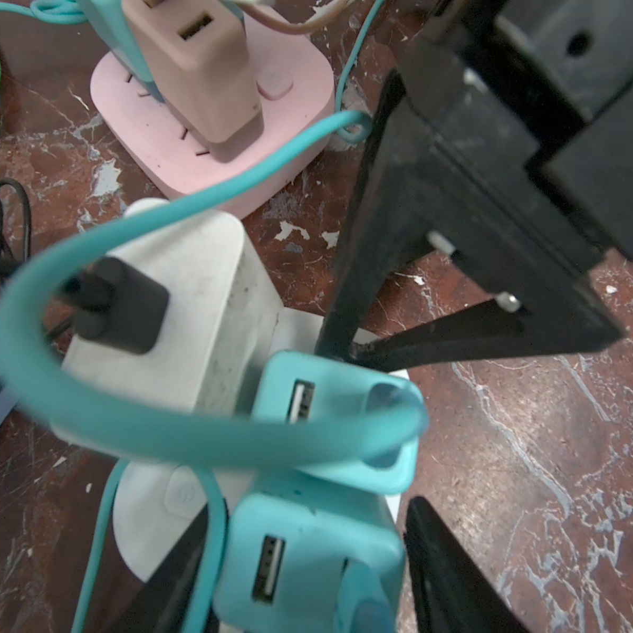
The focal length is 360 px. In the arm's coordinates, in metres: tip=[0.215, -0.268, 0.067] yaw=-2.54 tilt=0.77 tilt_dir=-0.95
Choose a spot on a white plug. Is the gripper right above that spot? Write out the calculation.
White plug: pixel (188, 306)
Going straight down, the gripper lands at: (317, 520)
Error right in the image ~ -0.028 m
Error up in the image ~ 0.046 m
Image right, in the arm's axes = (cos(yaw), sin(yaw)) = (cos(-2.54), sin(-2.54)) = (-0.824, -0.566)
Image up, in the arm's axes = (-sin(yaw), cos(yaw)) = (0.566, -0.824)
Move = error right * image right + error up * image up = -0.028 * (-0.824, -0.566) + 0.046 * (0.566, -0.824) = (0.049, -0.022) m
Goal = tip + move = (0.215, -0.268) + (0.049, -0.022) = (0.264, -0.290) m
Distance to move = sqrt(0.049**2 + (-0.022)**2) = 0.054 m
Lined up (within 0.02 m)? 0.054 >= 0.02, so no
